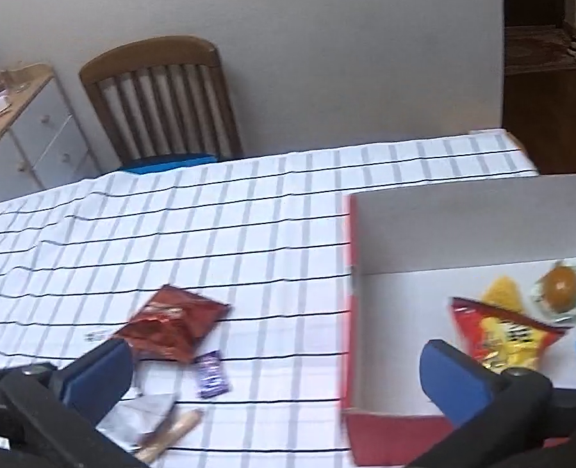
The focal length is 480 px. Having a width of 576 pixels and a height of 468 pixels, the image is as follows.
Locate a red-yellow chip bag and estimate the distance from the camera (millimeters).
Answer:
(503, 332), 328 millimeters

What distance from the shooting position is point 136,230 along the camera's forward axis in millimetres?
612

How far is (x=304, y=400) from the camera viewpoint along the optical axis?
0.39 m

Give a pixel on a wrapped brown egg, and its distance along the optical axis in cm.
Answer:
(562,287), 38.3 cm

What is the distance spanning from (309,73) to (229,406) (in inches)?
41.12

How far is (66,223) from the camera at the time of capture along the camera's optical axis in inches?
25.47

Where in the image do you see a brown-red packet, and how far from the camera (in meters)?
(173, 322), 0.420 meters

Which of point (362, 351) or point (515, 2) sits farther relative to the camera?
point (515, 2)

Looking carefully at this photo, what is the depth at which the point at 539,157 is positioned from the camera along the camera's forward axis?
5.588 ft

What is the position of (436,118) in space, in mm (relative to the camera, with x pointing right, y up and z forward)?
(441, 343, 1349)

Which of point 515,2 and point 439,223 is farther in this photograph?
point 515,2

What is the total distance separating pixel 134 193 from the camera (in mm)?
677

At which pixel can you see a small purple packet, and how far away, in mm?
(212,374), 423 mm

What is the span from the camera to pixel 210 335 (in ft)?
1.52

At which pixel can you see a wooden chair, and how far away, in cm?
[161, 98], 126.5 cm

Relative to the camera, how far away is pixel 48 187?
44.98 inches

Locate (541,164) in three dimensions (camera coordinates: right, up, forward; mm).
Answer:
(998, 274, 1679)

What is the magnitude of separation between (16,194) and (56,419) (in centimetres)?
111.9

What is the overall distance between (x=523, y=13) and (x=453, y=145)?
2579mm

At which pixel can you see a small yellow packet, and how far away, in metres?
(503, 294), 0.373 metres

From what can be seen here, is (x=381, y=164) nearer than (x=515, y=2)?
Yes

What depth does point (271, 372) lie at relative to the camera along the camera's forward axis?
16.57 inches

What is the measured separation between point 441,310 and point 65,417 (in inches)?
15.86
